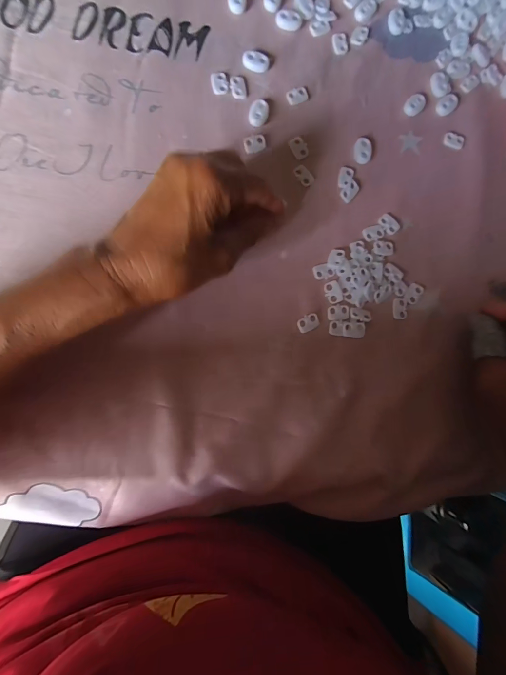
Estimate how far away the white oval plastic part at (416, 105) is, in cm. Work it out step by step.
Edge pixels: (405, 114), (424, 95)
Actual span ≈ 2.5 cm
Span in the image = √((424 − 405)² + (114 − 95)²) = 27 px
Focal length ≈ 330 px
Distance = focal length × actual span / span in the image = 330 × 2.5 / 27 = 30.6 cm
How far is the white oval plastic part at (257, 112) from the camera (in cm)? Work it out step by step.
Edge pixels: (258, 99), (258, 127)
Actual span ≈ 2.4 cm
Span in the image = 127 − 99 = 28 px
Distance = focal length × actual span / span in the image = 330 × 2.4 / 28 = 28.3 cm
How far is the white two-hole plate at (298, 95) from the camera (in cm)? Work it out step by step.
Edge pixels: (286, 99), (308, 92)
Actual span ≈ 2.0 cm
Span in the image = √((308 − 286)² + (99 − 92)²) = 23 px
Distance = focal length × actual span / span in the image = 330 × 2.0 / 23 = 28.7 cm
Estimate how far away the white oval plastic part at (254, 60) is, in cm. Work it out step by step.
Edge pixels: (241, 61), (270, 61)
Actual span ≈ 2.4 cm
Span in the image = 270 − 241 = 29 px
Distance = focal length × actual span / span in the image = 330 × 2.4 / 29 = 27.3 cm
